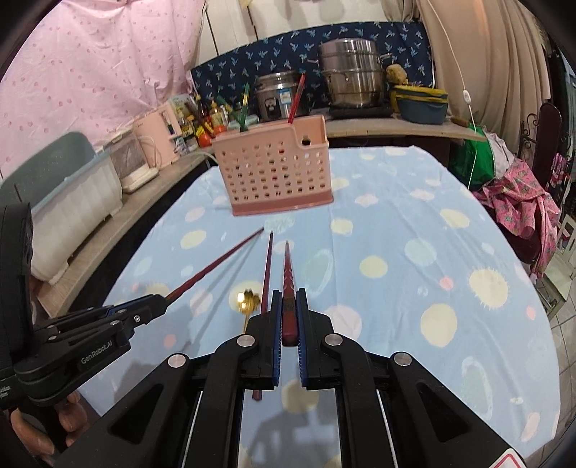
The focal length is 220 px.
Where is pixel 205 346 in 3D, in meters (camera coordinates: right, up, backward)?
(-0.094, -0.117, -0.218)

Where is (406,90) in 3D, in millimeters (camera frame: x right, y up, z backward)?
(442, 574, -613)

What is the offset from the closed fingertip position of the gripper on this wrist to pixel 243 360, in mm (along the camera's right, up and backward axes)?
(-16, -3, 63)

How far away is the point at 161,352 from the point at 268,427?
0.516 feet

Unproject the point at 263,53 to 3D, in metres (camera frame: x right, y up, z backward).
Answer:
(-0.148, 1.083, -0.937)

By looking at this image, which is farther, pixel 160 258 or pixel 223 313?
pixel 160 258

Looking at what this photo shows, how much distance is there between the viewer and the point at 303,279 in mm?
265

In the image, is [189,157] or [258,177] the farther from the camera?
[189,157]

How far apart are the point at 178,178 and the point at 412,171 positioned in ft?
2.089

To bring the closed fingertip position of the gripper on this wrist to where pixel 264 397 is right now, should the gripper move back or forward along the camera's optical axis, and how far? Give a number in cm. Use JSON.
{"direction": "forward", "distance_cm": 3.8}

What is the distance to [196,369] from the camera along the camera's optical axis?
2.46 inches

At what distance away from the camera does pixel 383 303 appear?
0.218 meters

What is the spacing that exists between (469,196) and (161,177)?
86.5 centimetres

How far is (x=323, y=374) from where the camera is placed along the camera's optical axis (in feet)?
0.196

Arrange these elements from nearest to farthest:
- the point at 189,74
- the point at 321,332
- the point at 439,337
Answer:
the point at 321,332
the point at 439,337
the point at 189,74

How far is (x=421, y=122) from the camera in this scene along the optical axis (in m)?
0.669

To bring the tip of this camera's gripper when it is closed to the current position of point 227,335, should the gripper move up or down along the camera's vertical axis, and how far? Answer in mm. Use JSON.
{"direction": "down", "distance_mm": 67}

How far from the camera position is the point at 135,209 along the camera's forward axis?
1.534 ft

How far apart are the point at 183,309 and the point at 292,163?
0.270 m

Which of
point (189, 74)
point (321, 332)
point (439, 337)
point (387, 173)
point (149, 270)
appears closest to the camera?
point (321, 332)

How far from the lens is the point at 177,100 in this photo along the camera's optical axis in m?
1.020

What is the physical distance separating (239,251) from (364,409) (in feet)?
0.999

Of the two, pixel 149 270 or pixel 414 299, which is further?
pixel 149 270

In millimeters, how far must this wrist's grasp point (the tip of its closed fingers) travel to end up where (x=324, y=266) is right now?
152

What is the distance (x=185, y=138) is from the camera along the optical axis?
36.33 inches

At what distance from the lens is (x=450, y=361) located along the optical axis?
0.486 ft

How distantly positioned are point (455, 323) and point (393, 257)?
0.381 ft
